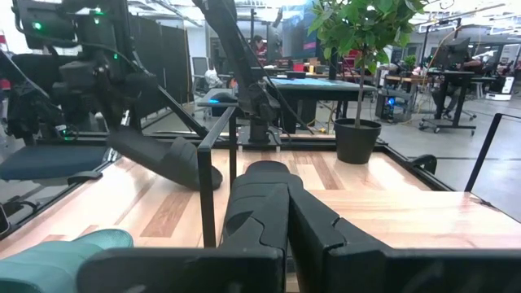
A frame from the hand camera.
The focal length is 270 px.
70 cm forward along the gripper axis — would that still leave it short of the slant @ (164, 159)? Nope
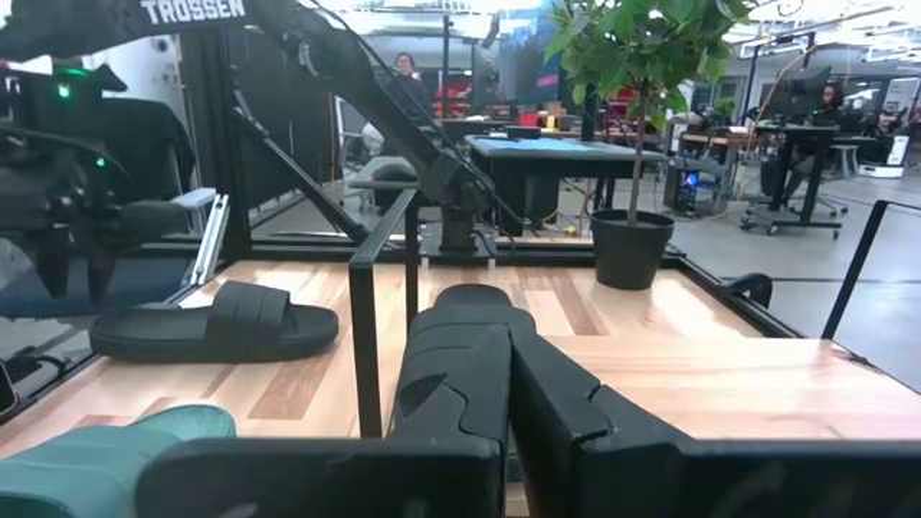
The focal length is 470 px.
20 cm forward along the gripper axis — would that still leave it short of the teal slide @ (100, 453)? Nope
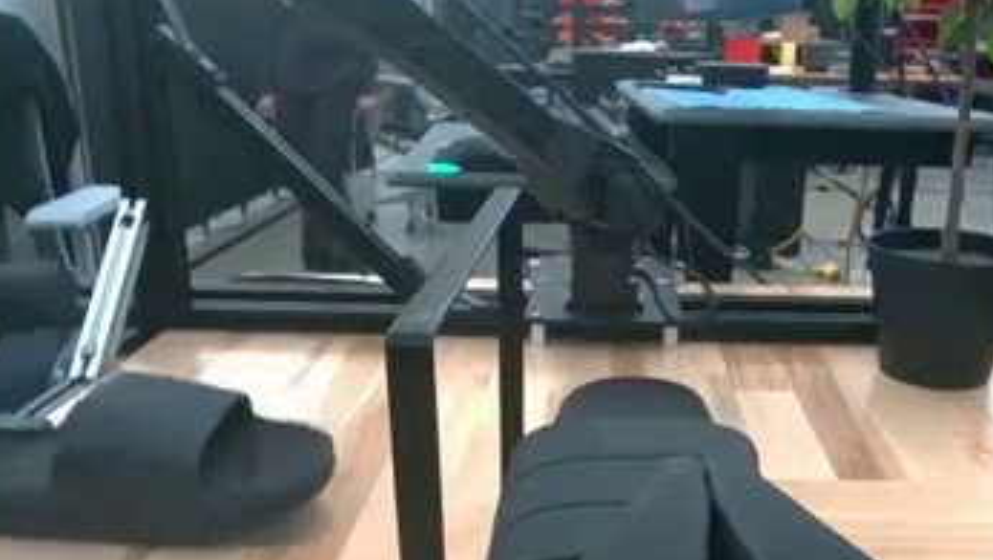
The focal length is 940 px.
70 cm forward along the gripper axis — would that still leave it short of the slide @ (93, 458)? Nope
